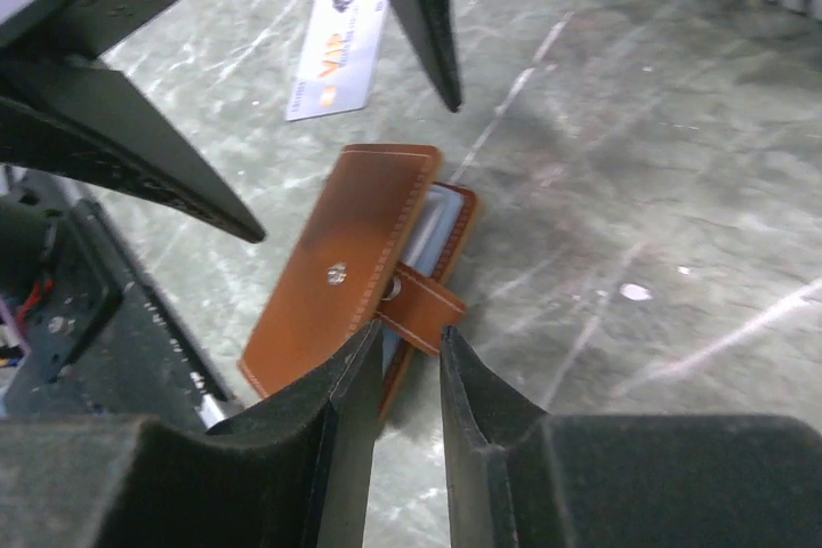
So is the wallet left of the fingers, or right of them?
Left
How far to go forward till I'm level with the wallet?
2.6cm
Quick one: is the white credit card leftward of the tool tip? True or false?
True
How far forward of the tool tip is the white credit card, along the tool axis?
17.5cm
